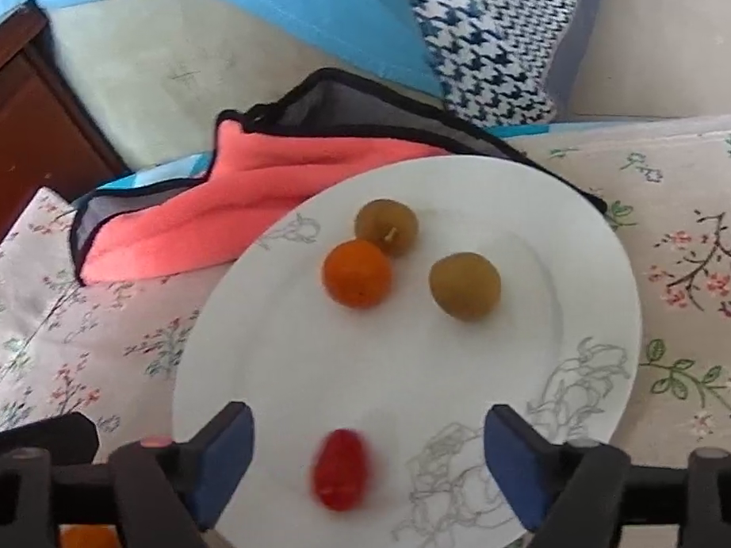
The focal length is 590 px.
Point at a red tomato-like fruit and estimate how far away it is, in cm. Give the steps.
Position in the image: (341, 468)
Edges: (312, 470), (369, 470)
Size in pixels = 369 - 312 = 57 px
Actual size ≈ 2.0 cm
Distance from the camera = focal length * actual size / size in pixels = 590 * 2.0 / 57 = 20.7 cm
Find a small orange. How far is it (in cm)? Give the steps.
Position in the image: (354, 270)
Edges: (332, 249), (382, 300)
Size in pixels = sqrt((382 - 332)^2 + (300 - 249)^2) = 71 px
Actual size ≈ 3.1 cm
Distance from the camera = focal length * actual size / size in pixels = 590 * 3.1 / 71 = 25.8 cm
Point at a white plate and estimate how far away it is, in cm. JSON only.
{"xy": [415, 378], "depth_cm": 23.2}
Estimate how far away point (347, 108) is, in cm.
34.5
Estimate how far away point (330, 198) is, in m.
0.31
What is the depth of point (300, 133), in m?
0.32
